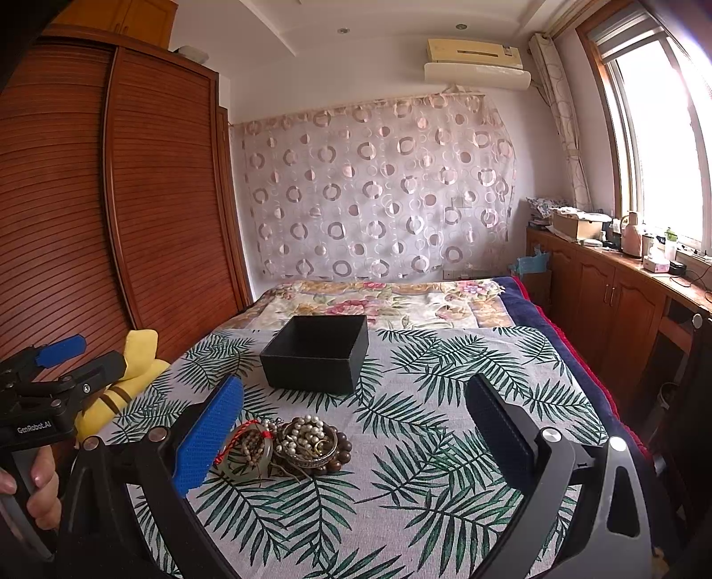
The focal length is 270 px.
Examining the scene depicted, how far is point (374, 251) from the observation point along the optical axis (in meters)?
2.23

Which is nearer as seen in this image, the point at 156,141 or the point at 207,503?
the point at 207,503

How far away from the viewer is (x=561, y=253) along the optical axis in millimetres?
1417

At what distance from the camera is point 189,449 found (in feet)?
0.21

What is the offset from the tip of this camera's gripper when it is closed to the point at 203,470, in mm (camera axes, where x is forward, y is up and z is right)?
(-61, -21, -52)

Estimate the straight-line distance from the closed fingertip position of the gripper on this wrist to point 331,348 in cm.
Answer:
32.7

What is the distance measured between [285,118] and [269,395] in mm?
2338

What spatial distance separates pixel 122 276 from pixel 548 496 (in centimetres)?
109.4

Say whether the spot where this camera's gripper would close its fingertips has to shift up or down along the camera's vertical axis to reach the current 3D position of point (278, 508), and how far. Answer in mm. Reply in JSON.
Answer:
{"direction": "down", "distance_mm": 156}

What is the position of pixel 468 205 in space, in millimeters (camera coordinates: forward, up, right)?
(1947, 748, 897)

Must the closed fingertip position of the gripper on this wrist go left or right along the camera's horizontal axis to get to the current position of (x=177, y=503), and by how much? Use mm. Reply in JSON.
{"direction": "left", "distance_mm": 42}

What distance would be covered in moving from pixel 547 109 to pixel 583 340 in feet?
6.32

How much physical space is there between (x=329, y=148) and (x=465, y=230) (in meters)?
1.28

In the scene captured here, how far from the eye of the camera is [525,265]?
161.2 centimetres

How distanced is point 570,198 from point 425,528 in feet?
8.02

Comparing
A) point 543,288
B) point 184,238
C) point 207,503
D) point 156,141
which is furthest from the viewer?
point 543,288

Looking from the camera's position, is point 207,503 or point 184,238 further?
point 184,238

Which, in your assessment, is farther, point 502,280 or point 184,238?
point 502,280

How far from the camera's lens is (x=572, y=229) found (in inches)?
50.23

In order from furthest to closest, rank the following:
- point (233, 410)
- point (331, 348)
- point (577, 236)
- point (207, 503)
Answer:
point (577, 236) → point (331, 348) → point (207, 503) → point (233, 410)

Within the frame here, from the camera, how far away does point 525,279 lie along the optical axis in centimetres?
160.1

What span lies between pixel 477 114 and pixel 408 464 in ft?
7.72

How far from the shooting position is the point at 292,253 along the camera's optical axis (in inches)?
92.39

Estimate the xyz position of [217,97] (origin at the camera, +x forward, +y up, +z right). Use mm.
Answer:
(1093, 1150, -779)

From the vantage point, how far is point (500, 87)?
1.49 metres

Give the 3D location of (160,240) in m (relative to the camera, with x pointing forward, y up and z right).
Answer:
(0.895, 0.245, -0.794)

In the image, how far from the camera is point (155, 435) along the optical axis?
6.1 cm
